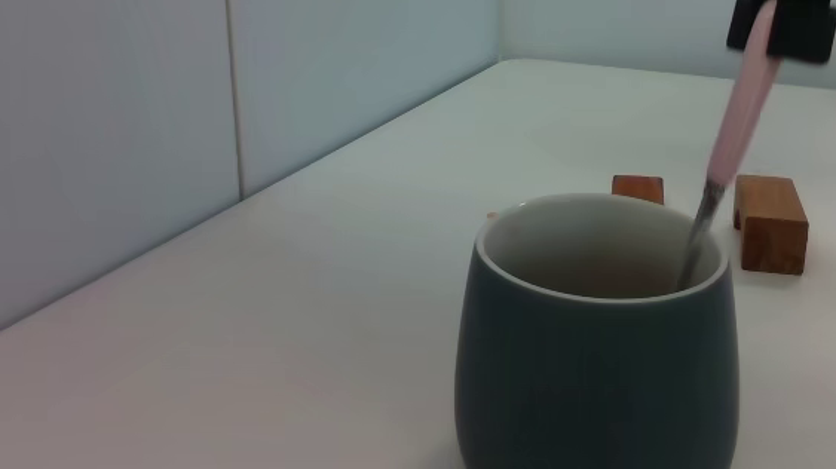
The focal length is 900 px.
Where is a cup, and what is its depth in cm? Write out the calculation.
Location: (594, 351)
Edge pixels: (459, 330), (735, 330)
Apparent size = 735 − 459 = 276 px
Physical size ≈ 8.1 cm
Depth = focal length × physical size ÷ apparent size = 900 × 8.1 ÷ 276 = 26.4 cm
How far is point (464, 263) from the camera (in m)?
0.46
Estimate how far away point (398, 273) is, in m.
0.45
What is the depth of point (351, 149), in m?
0.63
